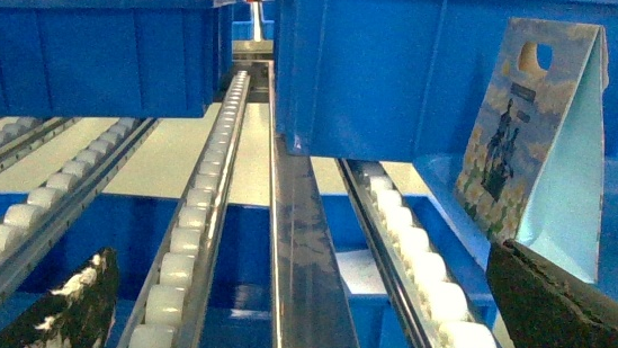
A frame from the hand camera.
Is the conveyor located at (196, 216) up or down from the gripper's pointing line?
down
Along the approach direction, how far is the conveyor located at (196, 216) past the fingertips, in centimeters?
23.1cm
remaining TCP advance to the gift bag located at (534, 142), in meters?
0.168m
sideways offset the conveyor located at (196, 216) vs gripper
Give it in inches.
left: 2.7in
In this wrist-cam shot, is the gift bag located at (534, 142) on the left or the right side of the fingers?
right
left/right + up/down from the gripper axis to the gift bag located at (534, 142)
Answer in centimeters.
right: 15.6cm, then down: 6.2cm
